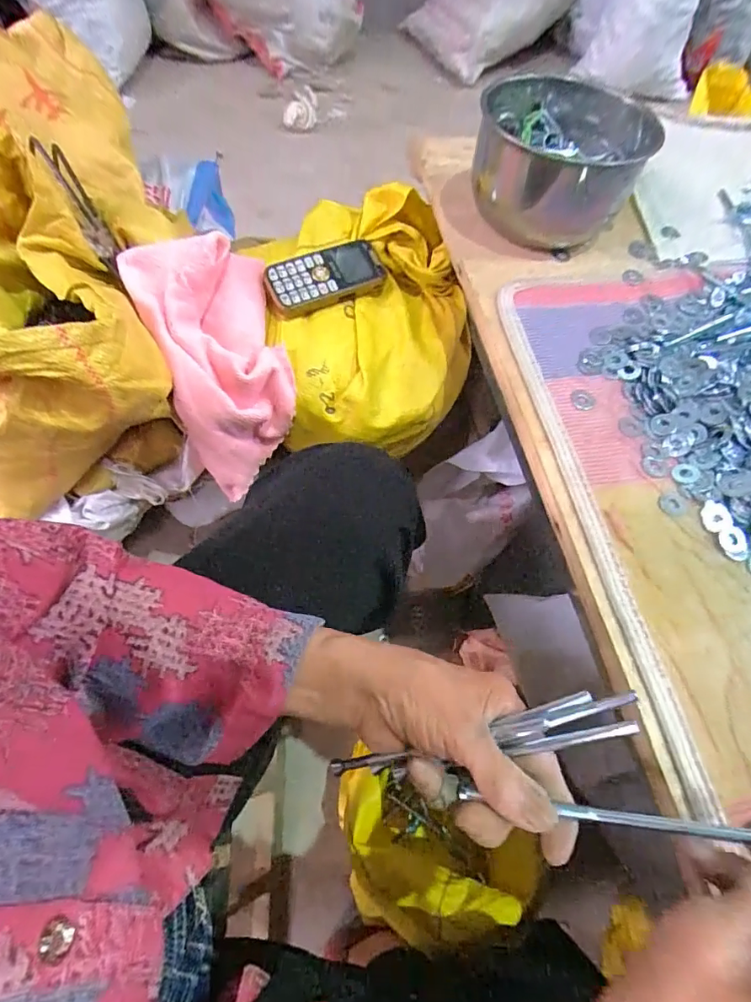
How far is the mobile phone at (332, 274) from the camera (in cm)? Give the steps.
Edges: (267, 296), (379, 259)
Actual size across the line of sight ≈ 12.5 cm
Apparent size = √((379 − 267)² + (296 − 259)²) = 118 px
Focal length ≈ 470 px
Depth = focal length × actual size / apparent size = 470 × 12.5 / 118 = 49.8 cm
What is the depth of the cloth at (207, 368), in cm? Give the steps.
Edges: (135, 247), (238, 502)
Actual size across the line of sight ≈ 27.8 cm
Apparent size = √((238 − 135)² + (502 − 247)²) = 275 px
Depth = focal length × actual size / apparent size = 470 × 27.8 / 275 = 47.5 cm
